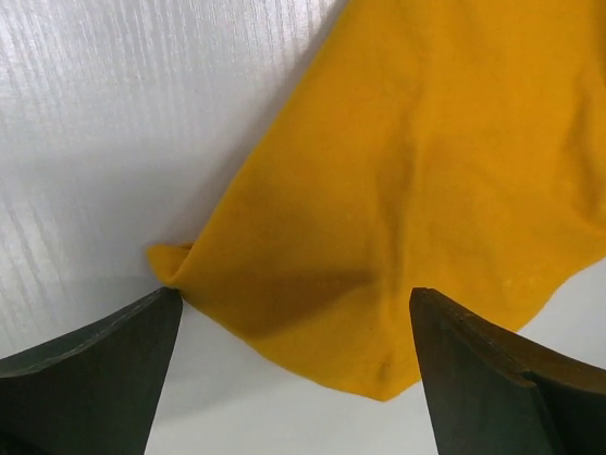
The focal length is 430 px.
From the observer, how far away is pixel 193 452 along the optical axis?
0.593 ft

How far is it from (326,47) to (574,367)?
4.43 inches

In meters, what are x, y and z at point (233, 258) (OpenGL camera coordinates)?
(-0.024, -0.011, -0.150)

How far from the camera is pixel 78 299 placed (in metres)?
0.142

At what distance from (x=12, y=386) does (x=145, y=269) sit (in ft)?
0.257

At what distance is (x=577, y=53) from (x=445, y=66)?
0.063 metres

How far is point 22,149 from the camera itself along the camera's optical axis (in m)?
0.122

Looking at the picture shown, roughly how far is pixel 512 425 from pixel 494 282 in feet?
0.437

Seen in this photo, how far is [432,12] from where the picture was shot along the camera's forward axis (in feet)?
0.475

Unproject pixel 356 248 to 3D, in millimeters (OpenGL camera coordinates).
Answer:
(21, -9, -168)

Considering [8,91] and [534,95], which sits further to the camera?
[534,95]

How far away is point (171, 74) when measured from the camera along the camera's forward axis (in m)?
0.127

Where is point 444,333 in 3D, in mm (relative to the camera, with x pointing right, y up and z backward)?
(38, -28, -112)

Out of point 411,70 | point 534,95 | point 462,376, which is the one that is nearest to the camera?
point 462,376

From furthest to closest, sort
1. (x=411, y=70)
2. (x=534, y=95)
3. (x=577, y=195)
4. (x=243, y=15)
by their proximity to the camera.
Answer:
(x=577, y=195) → (x=534, y=95) → (x=411, y=70) → (x=243, y=15)

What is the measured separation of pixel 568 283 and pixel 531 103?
108 millimetres

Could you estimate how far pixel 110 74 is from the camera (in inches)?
4.82

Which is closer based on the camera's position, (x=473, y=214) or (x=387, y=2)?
(x=387, y=2)

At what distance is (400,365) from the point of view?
0.194m

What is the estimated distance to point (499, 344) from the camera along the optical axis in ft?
0.297

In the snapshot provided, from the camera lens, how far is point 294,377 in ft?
0.603

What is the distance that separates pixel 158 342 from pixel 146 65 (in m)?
0.081

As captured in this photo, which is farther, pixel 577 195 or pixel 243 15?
pixel 577 195
